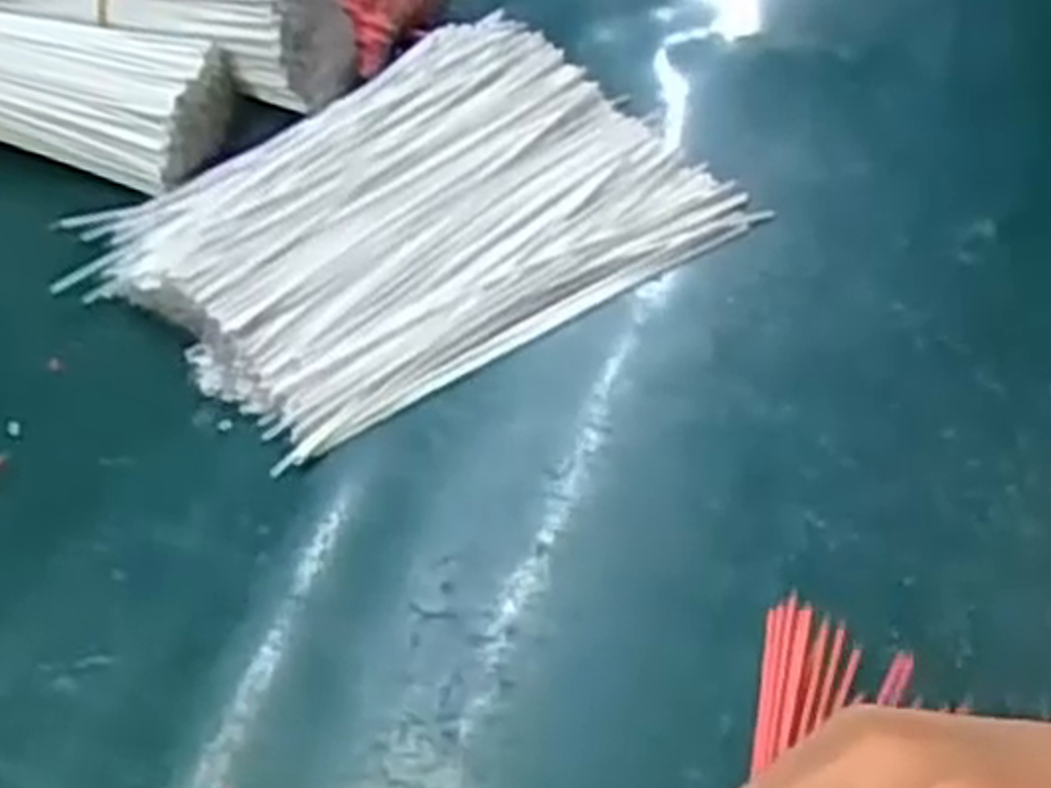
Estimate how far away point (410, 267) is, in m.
0.385
